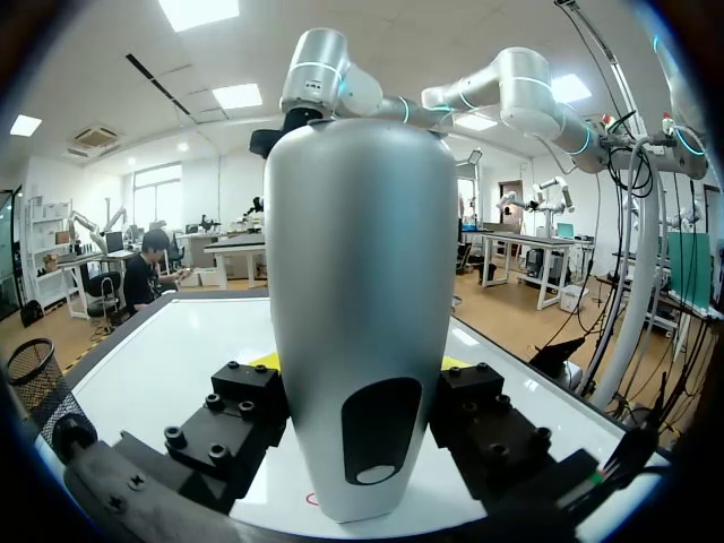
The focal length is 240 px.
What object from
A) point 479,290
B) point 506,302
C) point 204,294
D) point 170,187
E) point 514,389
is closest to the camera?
point 514,389

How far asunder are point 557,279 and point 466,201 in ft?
9.191

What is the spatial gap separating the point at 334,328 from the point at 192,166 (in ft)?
19.125

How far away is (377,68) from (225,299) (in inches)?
106.74

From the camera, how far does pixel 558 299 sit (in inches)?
85.84

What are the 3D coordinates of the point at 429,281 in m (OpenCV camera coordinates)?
(0.019, 0.005, 0.064)

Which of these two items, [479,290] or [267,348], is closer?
[267,348]

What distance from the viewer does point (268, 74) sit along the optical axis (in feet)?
6.190

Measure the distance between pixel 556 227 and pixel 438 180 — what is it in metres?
5.085

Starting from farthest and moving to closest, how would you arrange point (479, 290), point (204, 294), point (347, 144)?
point (479, 290), point (204, 294), point (347, 144)

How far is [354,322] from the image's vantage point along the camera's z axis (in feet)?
0.198

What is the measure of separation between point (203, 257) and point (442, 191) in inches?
163.68

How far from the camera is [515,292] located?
2.752m

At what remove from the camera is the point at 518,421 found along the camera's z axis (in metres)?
0.051

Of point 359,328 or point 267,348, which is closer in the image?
point 359,328

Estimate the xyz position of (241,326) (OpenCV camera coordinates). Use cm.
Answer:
(-19.9, 10.4, 35.5)

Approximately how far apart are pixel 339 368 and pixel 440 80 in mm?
3150

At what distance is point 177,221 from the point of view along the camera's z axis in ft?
13.454

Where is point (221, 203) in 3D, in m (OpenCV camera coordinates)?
(-2.951, -1.294, 4.324)

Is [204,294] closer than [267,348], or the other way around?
[267,348]

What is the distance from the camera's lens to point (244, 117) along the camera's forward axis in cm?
289.8

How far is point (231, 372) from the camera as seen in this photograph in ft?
0.240

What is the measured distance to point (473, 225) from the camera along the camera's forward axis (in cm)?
396.2
